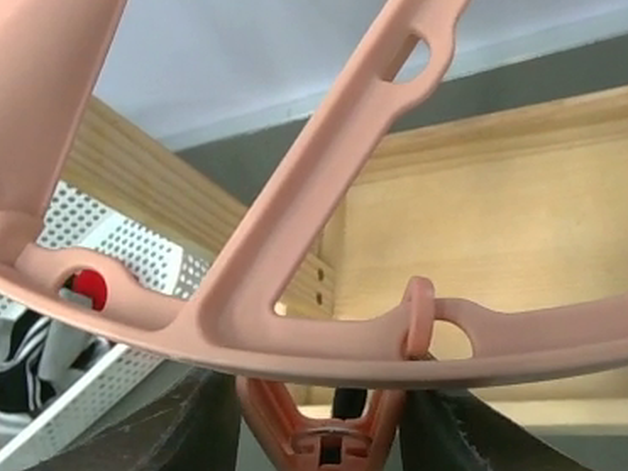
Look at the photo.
(1) Give me the range from the camera to the spot at pixel [606, 444].
Solution: 43.2cm.
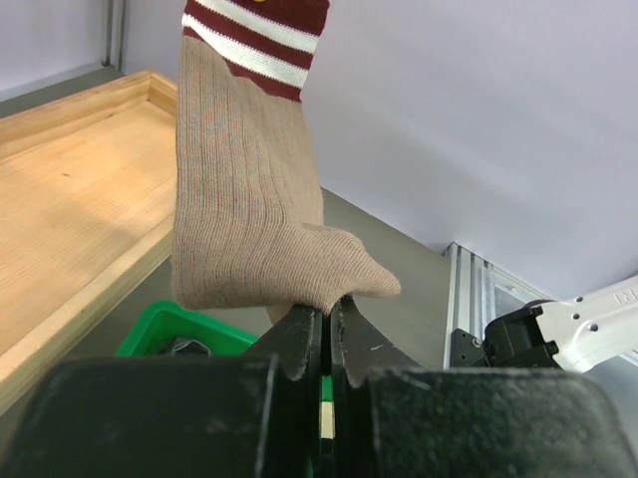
(2) Give me the range from the camera to the spot at pixel [345, 66].
Solution: 60.9cm.
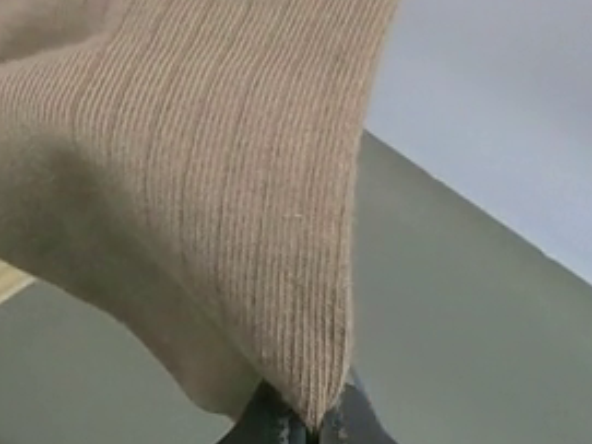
(3) Give me the range from the camera to the spot at pixel [466, 197].
Solution: 62.3cm.
